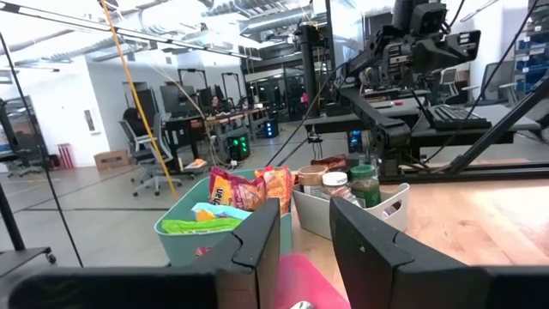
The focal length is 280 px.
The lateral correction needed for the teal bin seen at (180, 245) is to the left.
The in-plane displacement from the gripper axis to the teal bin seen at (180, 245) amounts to 12.8 cm to the left and 15.9 cm down.
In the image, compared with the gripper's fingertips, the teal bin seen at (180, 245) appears lower.
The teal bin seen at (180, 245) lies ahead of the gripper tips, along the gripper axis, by 18.4 cm.
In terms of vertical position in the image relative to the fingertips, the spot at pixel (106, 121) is further up.
